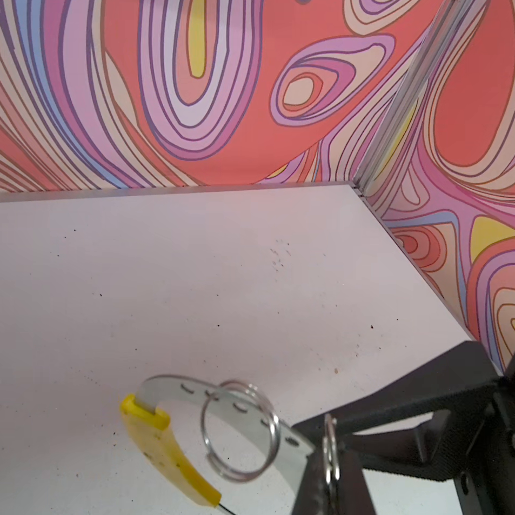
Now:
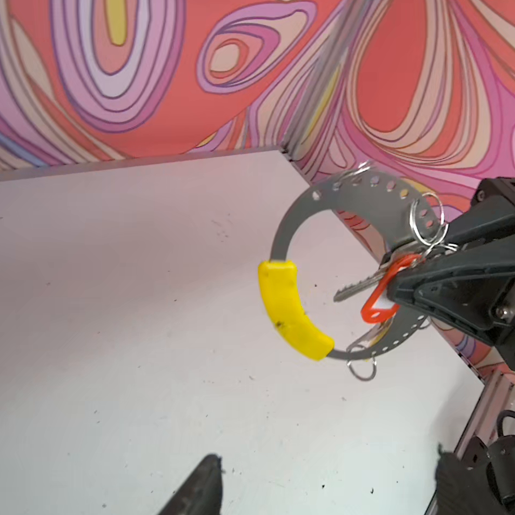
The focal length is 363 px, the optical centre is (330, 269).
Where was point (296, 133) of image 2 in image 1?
[369, 168]
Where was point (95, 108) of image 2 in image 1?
[173, 137]
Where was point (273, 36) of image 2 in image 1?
[348, 70]
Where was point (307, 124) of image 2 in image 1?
[381, 158]
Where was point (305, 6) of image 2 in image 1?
[383, 40]
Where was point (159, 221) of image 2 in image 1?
[218, 246]
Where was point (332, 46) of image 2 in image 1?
[411, 80]
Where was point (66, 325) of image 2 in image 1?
[108, 339]
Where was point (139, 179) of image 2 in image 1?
[206, 204]
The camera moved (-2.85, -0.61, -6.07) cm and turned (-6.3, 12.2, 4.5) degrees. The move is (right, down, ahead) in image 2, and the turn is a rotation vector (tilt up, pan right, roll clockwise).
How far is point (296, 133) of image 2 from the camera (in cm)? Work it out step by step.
Same point in image 1: (369, 168)
Lens distortion: small, but non-square pixels can throw off triangulation
Depth by eye: about 95.7 cm
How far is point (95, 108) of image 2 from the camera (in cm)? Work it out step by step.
Same point in image 1: (173, 137)
Lens distortion: small, but non-square pixels can throw off triangulation
Depth by eye: about 57.2 cm
